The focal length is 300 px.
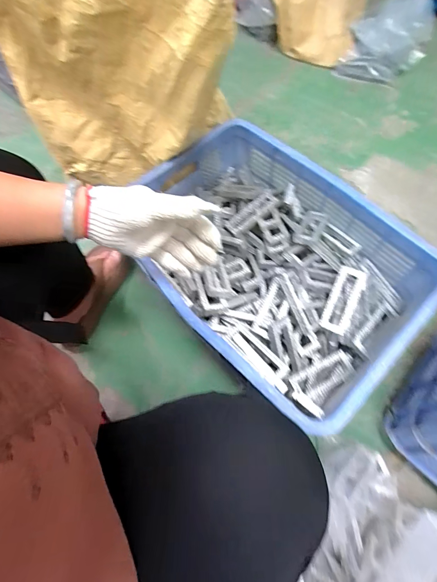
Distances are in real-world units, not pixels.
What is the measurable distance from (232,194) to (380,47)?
1.032 m

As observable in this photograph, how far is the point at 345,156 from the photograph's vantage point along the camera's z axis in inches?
35.95

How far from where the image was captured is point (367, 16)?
1.055 m

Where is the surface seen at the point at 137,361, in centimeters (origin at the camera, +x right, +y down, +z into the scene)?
(-18.7, 15.9, 72.5)

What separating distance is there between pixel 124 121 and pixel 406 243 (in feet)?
1.840

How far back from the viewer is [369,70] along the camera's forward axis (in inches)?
41.19

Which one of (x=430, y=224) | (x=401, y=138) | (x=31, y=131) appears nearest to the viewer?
(x=430, y=224)

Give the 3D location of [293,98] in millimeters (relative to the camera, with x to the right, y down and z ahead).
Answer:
(277, -718, 1068)

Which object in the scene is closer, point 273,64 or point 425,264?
point 425,264

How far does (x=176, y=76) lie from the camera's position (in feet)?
1.324

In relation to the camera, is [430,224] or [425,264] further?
[430,224]

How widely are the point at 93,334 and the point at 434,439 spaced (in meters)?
0.711

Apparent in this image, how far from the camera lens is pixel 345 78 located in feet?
3.515

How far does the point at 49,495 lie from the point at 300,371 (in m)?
0.408

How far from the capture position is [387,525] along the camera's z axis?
536 millimetres

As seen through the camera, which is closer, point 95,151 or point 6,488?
point 6,488

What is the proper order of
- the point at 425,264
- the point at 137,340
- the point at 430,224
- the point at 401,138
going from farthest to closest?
the point at 401,138, the point at 430,224, the point at 137,340, the point at 425,264

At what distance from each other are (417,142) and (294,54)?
0.580 m

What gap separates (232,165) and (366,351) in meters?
0.492

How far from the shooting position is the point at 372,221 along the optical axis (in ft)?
1.723

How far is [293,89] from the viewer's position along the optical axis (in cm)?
108.1

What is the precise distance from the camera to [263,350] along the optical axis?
1.651ft

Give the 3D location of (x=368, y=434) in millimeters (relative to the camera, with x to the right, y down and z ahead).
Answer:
(309, 292, 635)
